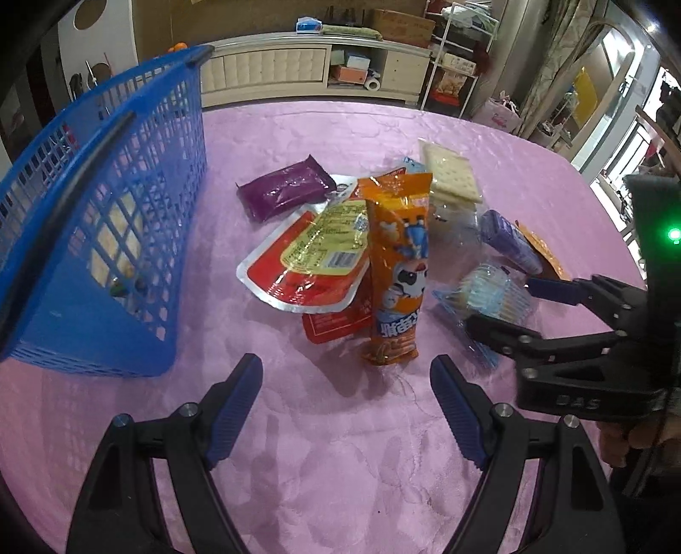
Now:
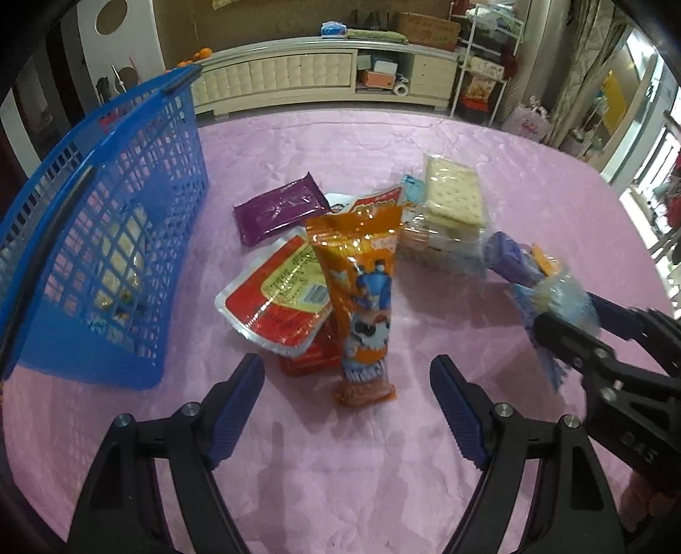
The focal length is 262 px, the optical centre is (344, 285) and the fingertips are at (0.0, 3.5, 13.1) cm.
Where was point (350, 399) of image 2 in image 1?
[382, 355]
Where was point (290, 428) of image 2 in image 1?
[322, 394]
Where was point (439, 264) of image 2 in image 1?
[442, 234]
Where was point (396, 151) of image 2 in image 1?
[386, 139]
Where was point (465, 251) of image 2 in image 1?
[466, 223]
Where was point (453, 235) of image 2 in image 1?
[455, 209]
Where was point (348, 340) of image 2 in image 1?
[390, 291]
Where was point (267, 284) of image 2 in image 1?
[286, 255]
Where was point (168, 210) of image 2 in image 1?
[179, 189]
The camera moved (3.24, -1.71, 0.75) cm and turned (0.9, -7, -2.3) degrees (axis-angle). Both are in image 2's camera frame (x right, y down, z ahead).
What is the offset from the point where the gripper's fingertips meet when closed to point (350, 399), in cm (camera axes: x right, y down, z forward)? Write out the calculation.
In image 1: (382, 355)
Lens distortion: small
Without the rotation = (382, 355) rotated by (-0.9, 7, 2.3) degrees = (413, 363)
Disparity in x = 413 - 350 = 63 px
Pixels from centre = 413 - 344 = 69 px
Depth = (focal length * move right - pixels from centre * move ahead) / disparity = (262 * 3.24 - 69 * 0.75) / 63 = (848.88 - 51.75) / 63 = 797.13 / 63 = 12.7 cm
Right of the camera ≈ 0.3 cm
Down from the camera ≈ 5.9 cm
Offset = (right, down, depth) - fingertips = (0.3, 5.9, 12.7) - (0.0, 3.5, 13.1) = (0.3, 2.4, -0.4) cm
Between the fingers? no
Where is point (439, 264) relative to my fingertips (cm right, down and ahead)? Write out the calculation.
In image 1: (442, 234)
Lens distortion: small
Without the rotation = (442, 234) rotated by (-0.9, 7, 2.3) degrees = (482, 240)
Disparity in x = 482 - 439 = 43 px
Pixels from centre = 482 - 344 = 138 px
Depth = (focal length * move right - pixels from centre * move ahead) / disparity = (262 * 3.24 - 138 * 0.75) / 43 = (848.88 - 103.5) / 43 = 745.38 / 43 = 17.3 cm
Right of the camera ≈ 6.7 cm
Down from the camera ≈ -1.5 cm
Offset = (right, down, depth) - fingertips = (6.7, -1.5, 17.3) - (0.0, 3.5, 13.1) = (6.7, -5.0, 4.2) cm
Between the fingers? no
